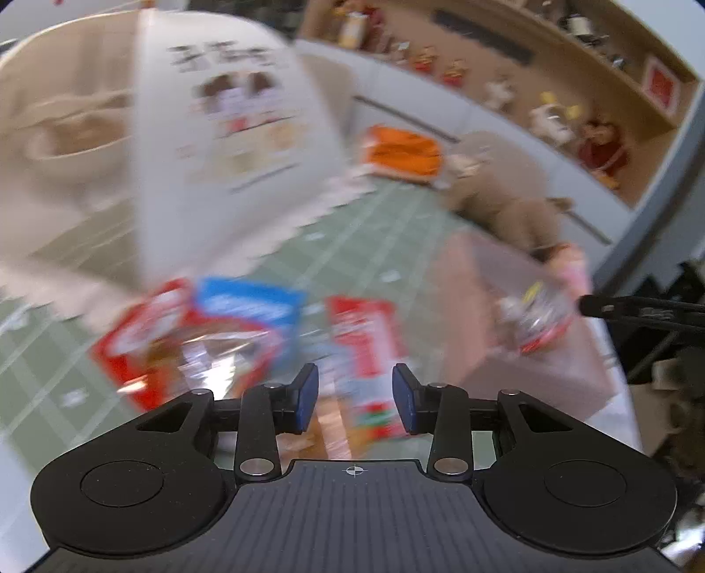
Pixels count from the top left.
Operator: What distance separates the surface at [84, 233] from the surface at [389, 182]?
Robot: 48.6 centimetres
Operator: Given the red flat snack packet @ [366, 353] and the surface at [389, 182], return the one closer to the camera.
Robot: the red flat snack packet @ [366, 353]
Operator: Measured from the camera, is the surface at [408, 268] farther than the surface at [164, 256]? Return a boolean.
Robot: true
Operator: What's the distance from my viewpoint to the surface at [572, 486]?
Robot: 4.7 centimetres
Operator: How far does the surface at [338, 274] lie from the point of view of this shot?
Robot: 34.5 centimetres
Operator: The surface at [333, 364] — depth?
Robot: 22.5 centimetres
